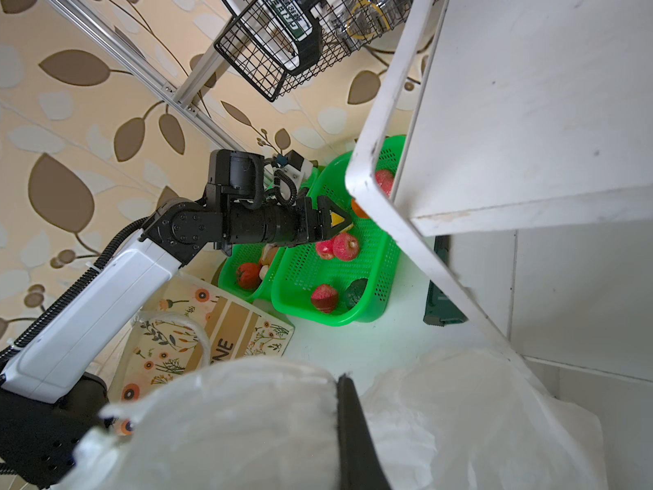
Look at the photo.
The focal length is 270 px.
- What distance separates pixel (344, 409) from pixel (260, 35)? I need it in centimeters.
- About 36.4 centimeters.
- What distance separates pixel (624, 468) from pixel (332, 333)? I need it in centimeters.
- About 39.8 centimeters.
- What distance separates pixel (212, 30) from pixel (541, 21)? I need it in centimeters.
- About 60.0 centimeters.
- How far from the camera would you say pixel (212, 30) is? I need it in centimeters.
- Approximately 52.1 centimeters.
